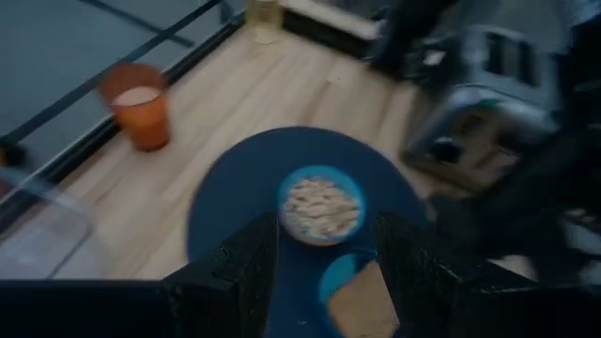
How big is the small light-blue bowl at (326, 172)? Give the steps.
Real size ≈ 12.4 cm
Edges: (278, 205), (365, 205)
Size in the image = 365 − 278 = 87 px
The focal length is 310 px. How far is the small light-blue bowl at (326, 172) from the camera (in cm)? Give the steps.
Distance from the camera = focal length × real size / size in the image = 310 × 12.4 / 87 = 44.2 cm
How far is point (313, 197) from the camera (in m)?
0.43
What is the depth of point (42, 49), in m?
1.70
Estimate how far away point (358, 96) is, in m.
0.66
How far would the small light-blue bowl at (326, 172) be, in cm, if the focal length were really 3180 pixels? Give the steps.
Distance from the camera = focal length × real size / size in the image = 3180 × 12.4 / 87 = 453.2 cm
